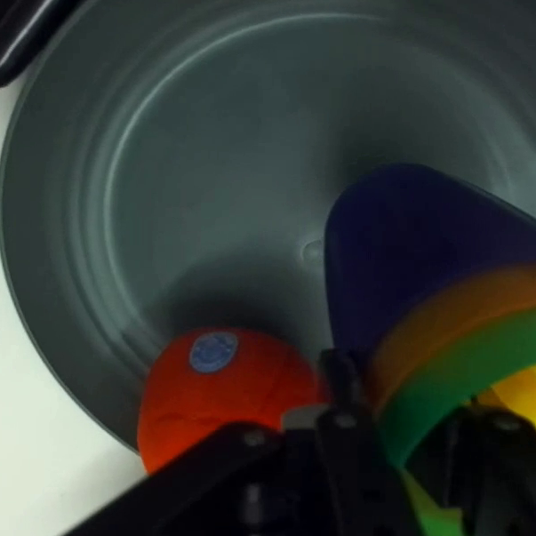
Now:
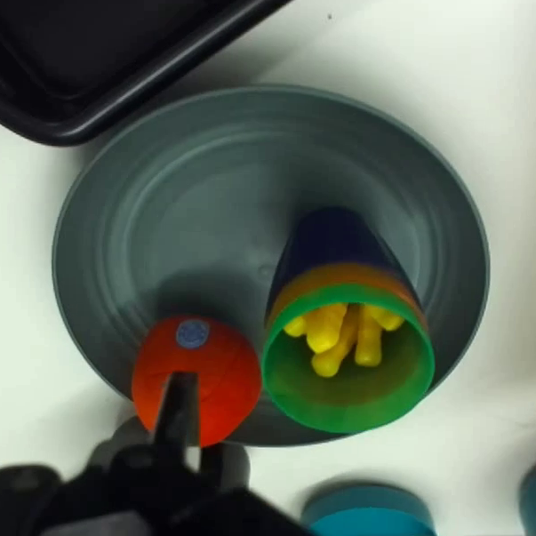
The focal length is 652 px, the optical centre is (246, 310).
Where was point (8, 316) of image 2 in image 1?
out of view
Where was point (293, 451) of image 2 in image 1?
hidden
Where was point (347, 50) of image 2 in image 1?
out of view
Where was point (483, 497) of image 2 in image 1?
out of view
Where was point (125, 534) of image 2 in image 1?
on the gripper
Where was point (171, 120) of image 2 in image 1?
[127, 16]
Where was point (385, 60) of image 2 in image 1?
out of view
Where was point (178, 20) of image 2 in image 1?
out of view
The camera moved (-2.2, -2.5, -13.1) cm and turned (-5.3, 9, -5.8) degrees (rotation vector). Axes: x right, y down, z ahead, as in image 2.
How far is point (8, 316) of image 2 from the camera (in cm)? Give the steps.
Same point in image 1: out of view, so can't triangulate
Depth by eye ~ 45.3 cm
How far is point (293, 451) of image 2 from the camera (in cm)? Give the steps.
Same point in image 1: hidden, so can't triangulate
Depth by eye ~ 50.5 cm
